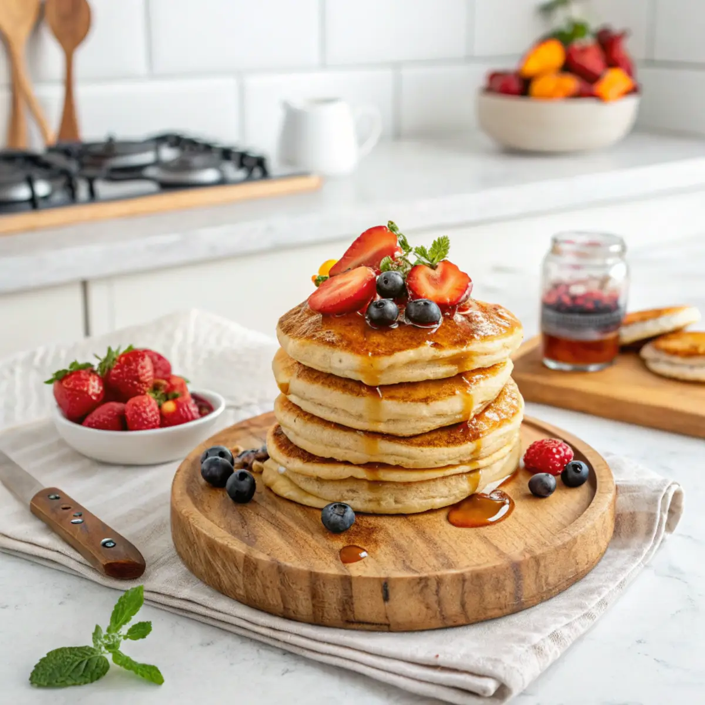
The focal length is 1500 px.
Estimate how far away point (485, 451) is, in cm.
79.2
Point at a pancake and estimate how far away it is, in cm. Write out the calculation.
Location: (387, 490)
Endpoints: (275, 493), (516, 467)
Apparent size = √((516 − 275)² + (493 − 467)²) = 242 px
True size ≈ 12.7 cm
Distance from the camera = focal length × true size / apparent size = 1500 × 12.7 / 242 = 78.7 cm
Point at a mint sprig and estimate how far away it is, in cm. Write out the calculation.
Location: (94, 654)
Endpoints: (36, 685), (149, 621)
Apparent size = √((149 − 36)² + (685 − 621)²) = 130 px
True size ≈ 6.0 cm
Distance from the camera = focal length × true size / apparent size = 1500 × 6.0 / 130 = 69.2 cm
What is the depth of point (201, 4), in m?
1.60
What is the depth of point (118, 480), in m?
0.86
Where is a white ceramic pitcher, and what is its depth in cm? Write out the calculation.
Location: (325, 135)
Endpoints: (279, 140), (381, 130)
Apparent size = √((381 − 279)² + (140 − 130)²) = 102 px
True size ≈ 10.2 cm
Distance from the camera = focal length × true size / apparent size = 1500 × 10.2 / 102 = 150.0 cm
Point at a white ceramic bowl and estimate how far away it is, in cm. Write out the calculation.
Location: (141, 440)
Endpoints: (69, 444), (211, 430)
Apparent size = √((211 − 69)² + (444 − 430)²) = 143 px
True size ≈ 8.3 cm
Distance from the camera = focal length × true size / apparent size = 1500 × 8.3 / 143 = 87.1 cm
